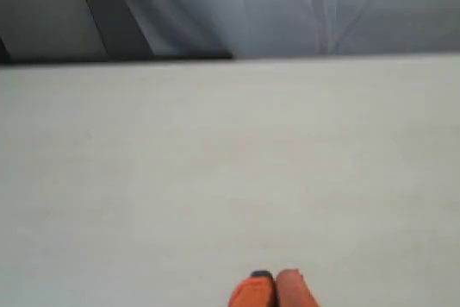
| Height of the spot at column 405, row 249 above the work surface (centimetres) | 0.0 |
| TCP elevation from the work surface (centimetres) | 24.9 |
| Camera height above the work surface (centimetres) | 36.1 |
